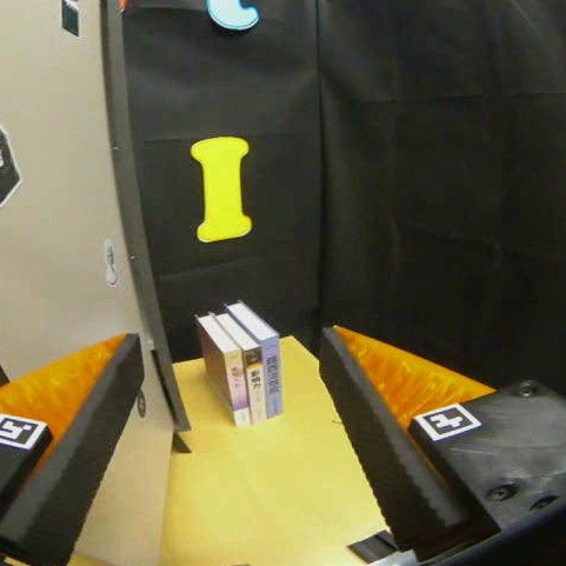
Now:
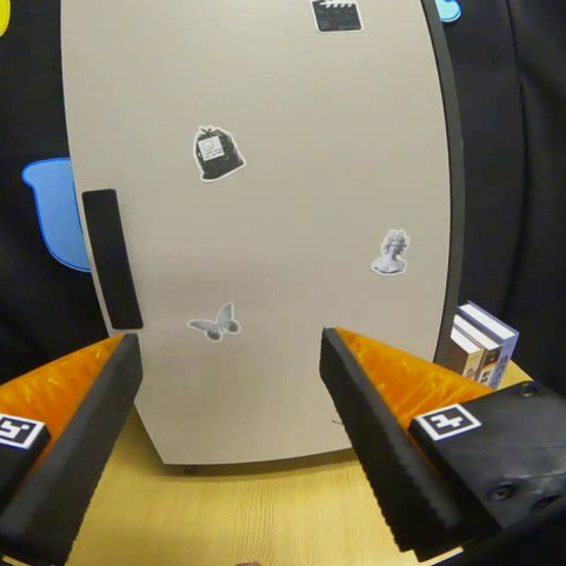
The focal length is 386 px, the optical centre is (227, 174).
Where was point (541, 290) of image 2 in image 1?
[352, 289]
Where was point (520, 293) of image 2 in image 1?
[330, 292]
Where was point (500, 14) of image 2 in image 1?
[307, 20]
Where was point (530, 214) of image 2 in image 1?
[332, 220]
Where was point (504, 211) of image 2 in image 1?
[302, 217]
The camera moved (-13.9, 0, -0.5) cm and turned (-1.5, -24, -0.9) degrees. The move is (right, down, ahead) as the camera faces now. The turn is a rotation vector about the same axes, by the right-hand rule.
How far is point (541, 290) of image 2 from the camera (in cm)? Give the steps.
Match in image 1: (352, 289)
Lens distortion: too large to triangulate
Depth by eye: about 65.1 cm
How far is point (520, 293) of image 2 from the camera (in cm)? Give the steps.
Match in image 1: (330, 292)
Lens distortion: too large to triangulate
Depth by eye: about 70.8 cm
